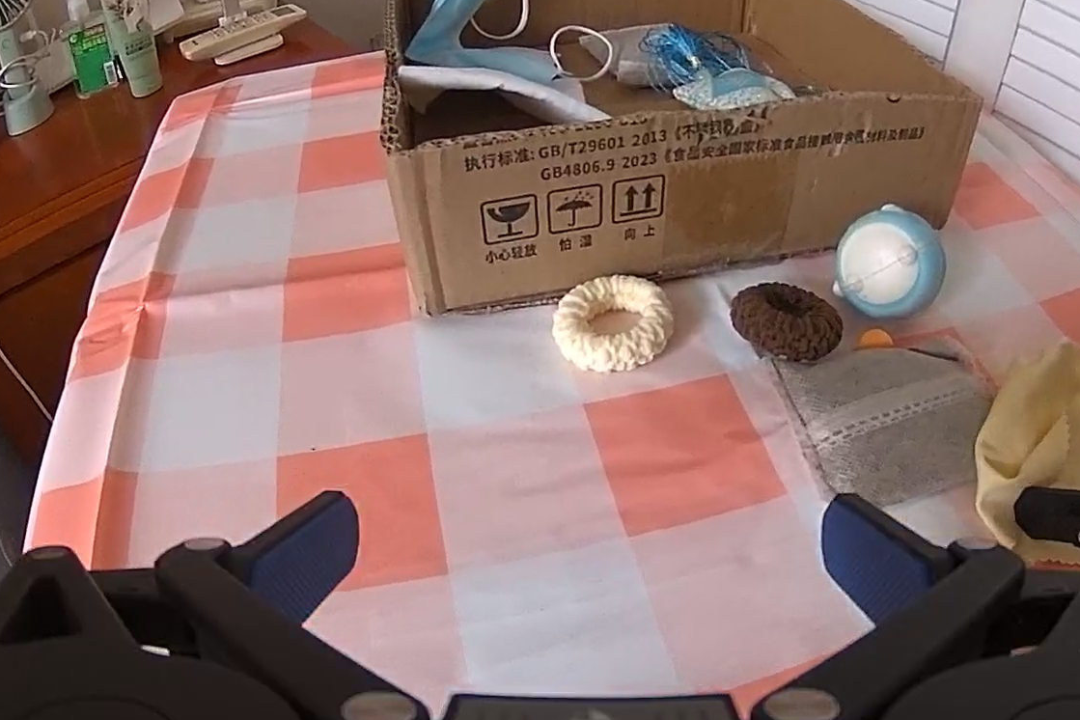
If the image were spun a whole turn in its own plane, would the cream scrunchie lie to the right or left of the round blue-and-white soft toy?
Answer: left
A tray lid slides in from the camera's right side. Which is hidden first: the round blue-and-white soft toy or the cream scrunchie?
Answer: the round blue-and-white soft toy
